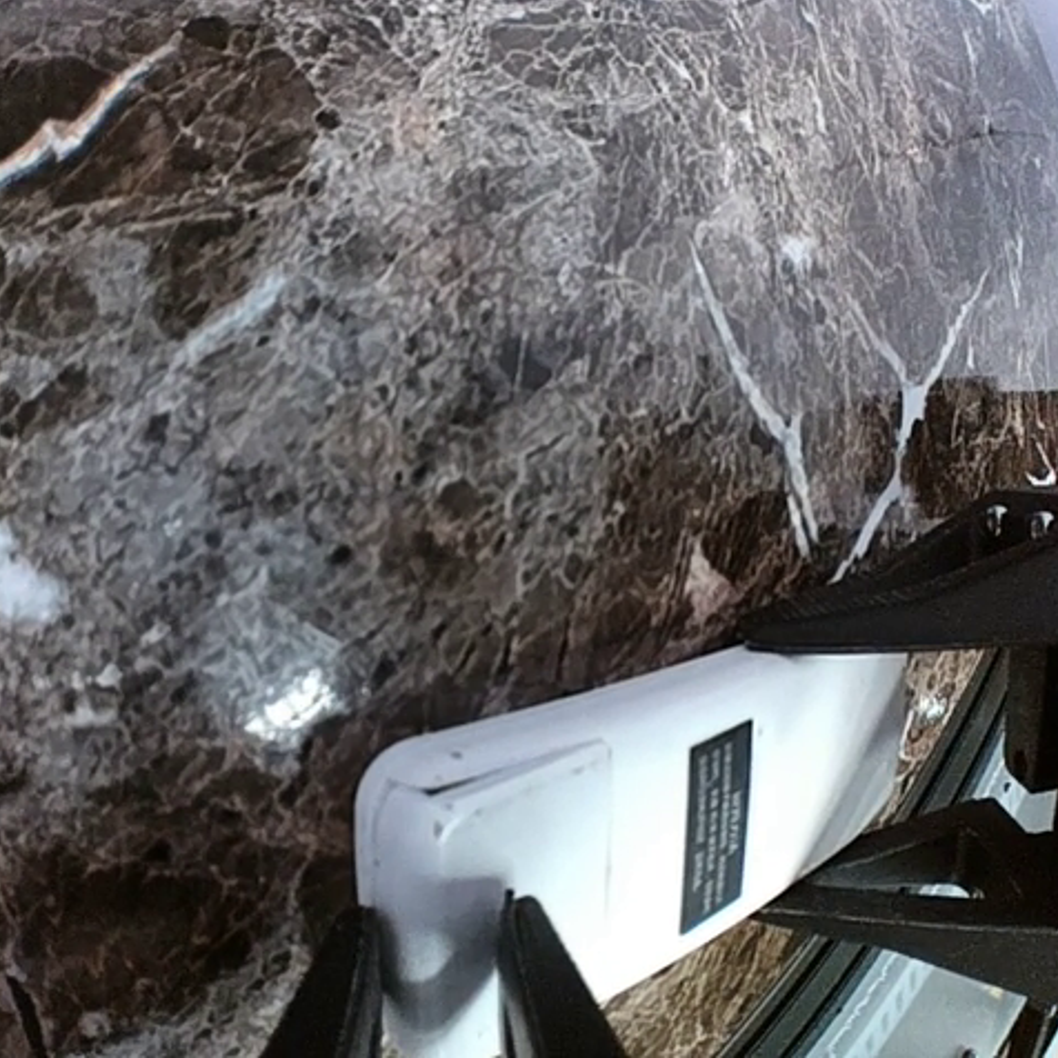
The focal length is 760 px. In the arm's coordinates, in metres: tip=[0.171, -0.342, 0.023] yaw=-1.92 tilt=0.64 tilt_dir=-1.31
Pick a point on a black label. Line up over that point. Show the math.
Black label: at (721, 763)
Spot straight below the gripper: (442, 931)
Gap right in the picture ≈ 0.051 m
Gap up in the picture ≈ 0.013 m
Picture right, in the arm's axes = (cos(yaw), sin(yaw)) = (cos(-1.92), sin(-1.92)) = (-0.342, -0.940)
Picture up, in the arm's axes = (-sin(yaw), cos(yaw)) = (0.940, -0.342)
Move = gap right × picture right + gap up × picture up = 0.051 × (-0.342, -0.940) + 0.013 × (0.940, -0.342) = (-0.005, -0.052) m
New position = tip + move = (0.171, -0.342) + (-0.005, -0.052) = (0.166, -0.394) m
Length of the move = √((-0.005)² + (-0.052)²) = 0.052 m
Lined up already (within 0.02 m)? 0.052 ≥ 0.02, so no
